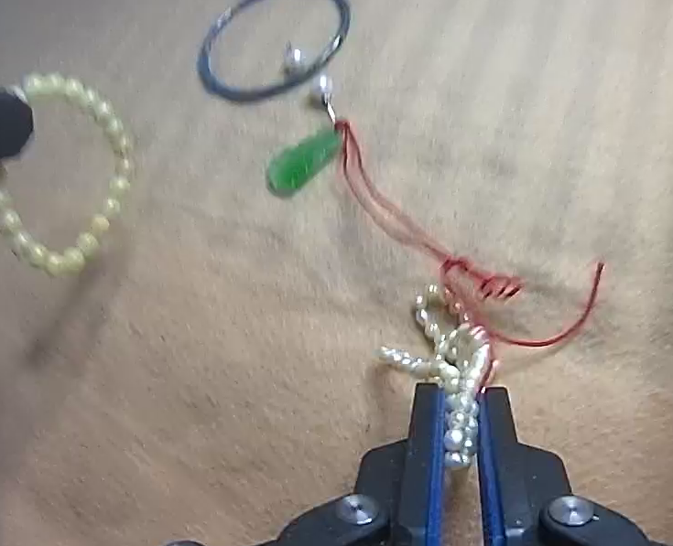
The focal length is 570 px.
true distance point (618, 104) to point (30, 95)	8 inches
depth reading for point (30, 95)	6 inches
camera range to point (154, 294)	8 inches
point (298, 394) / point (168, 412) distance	2 inches
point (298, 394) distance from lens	7 inches
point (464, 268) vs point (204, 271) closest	Point (464, 268)
